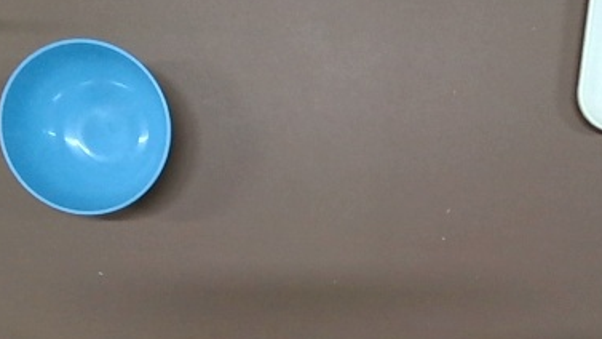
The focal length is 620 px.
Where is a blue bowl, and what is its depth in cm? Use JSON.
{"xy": [85, 128], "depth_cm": 52.4}
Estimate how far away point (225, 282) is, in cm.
54.9
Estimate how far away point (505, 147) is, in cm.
53.2
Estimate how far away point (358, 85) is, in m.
0.53
